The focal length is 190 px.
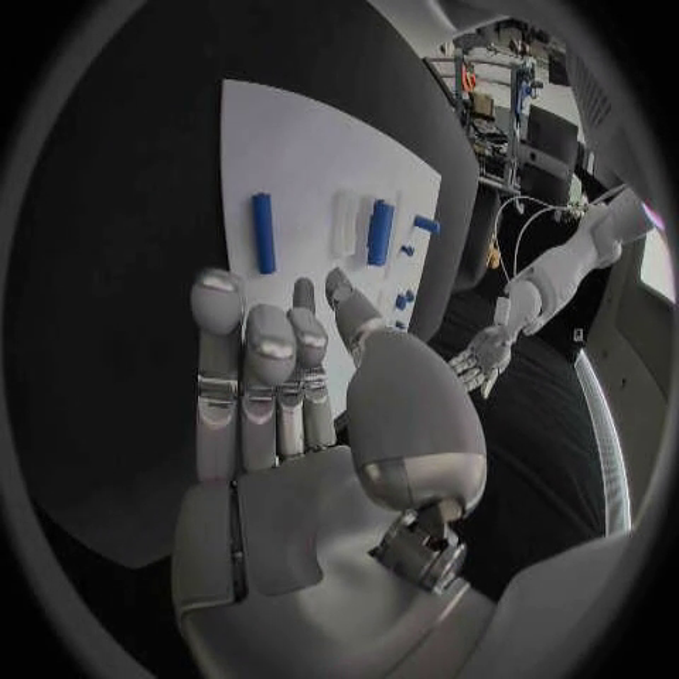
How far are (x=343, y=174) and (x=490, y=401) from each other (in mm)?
1459

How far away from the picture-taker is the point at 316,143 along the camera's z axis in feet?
0.435

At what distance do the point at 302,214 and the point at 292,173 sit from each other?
31 mm

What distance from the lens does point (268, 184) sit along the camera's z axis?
124 mm

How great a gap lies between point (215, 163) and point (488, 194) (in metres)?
1.539

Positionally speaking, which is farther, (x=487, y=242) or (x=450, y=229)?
(x=487, y=242)

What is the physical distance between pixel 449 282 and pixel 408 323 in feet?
1.092

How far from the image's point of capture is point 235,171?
0.341 feet

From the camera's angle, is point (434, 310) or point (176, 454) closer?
point (176, 454)

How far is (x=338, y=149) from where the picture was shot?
148mm

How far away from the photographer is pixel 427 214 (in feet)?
0.993

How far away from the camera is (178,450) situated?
16.0 cm

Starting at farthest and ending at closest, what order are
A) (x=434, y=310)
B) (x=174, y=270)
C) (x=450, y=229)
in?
(x=434, y=310), (x=450, y=229), (x=174, y=270)

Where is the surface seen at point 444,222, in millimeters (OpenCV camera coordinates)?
(272, -229, 389)

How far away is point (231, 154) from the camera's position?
0.096 metres

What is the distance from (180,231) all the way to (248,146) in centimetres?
6.8

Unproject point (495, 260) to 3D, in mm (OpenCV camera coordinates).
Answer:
(1756, -679, 1557)

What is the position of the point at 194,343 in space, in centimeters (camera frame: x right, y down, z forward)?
(-11.9, 0.3, 13.6)

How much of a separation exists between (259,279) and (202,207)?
0.068 meters

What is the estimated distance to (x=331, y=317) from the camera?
23.6cm

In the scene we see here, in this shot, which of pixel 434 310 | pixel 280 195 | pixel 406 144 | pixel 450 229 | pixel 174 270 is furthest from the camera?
pixel 434 310

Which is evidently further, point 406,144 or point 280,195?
point 406,144

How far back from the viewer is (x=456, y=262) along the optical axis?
23.34 inches
